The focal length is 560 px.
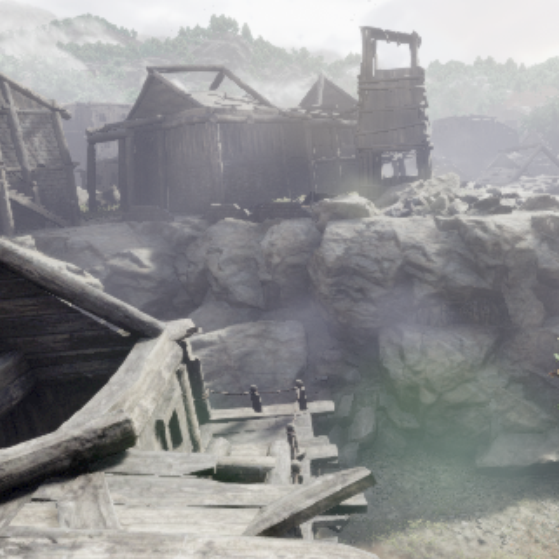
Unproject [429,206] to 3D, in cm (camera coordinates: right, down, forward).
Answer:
(612, -299, 2181)

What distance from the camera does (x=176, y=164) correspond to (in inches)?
1327

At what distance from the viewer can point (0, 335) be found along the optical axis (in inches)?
445

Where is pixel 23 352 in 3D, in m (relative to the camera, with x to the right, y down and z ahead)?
(-4.54, 1.30, 11.35)

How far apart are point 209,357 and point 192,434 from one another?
6970 mm

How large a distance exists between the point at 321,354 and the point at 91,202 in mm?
22509

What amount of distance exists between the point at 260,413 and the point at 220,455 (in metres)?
7.36

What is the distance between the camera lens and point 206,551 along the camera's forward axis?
205 inches

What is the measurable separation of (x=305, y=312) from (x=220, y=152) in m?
12.9

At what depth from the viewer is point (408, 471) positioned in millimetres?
15673

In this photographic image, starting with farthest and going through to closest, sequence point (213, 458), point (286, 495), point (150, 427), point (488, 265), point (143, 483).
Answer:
point (488, 265) → point (150, 427) → point (213, 458) → point (143, 483) → point (286, 495)

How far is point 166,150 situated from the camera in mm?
34481

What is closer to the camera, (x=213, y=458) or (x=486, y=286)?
(x=213, y=458)

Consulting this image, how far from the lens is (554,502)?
13613 mm

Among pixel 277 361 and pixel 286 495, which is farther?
pixel 277 361

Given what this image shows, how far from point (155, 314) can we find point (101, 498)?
22133mm

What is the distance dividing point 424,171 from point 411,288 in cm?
1463

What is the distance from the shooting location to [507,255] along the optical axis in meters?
17.2

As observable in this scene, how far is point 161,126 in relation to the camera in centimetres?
3433

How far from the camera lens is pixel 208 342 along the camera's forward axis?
1937 cm

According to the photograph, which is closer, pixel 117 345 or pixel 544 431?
pixel 117 345

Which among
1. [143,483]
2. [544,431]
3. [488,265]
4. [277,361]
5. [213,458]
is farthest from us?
[277,361]

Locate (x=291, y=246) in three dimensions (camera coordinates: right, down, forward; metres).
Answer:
(0.61, -1.34, 22.25)
